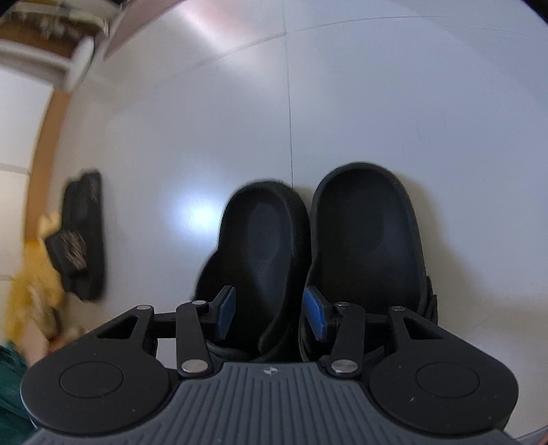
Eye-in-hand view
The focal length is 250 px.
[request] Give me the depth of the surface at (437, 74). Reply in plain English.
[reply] Around 0.207m.
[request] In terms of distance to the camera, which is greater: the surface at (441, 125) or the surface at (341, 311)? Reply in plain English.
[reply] I think the surface at (441, 125).
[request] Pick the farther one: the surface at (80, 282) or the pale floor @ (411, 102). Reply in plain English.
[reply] Looks like the surface at (80, 282).
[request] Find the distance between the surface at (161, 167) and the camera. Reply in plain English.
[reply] About 0.365m from the camera.
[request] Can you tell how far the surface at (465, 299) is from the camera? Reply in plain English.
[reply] 0.191m.
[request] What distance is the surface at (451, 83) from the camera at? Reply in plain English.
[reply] Maybe 0.200m.
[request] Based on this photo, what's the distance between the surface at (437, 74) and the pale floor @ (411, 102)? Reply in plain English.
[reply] 0.061m or so.
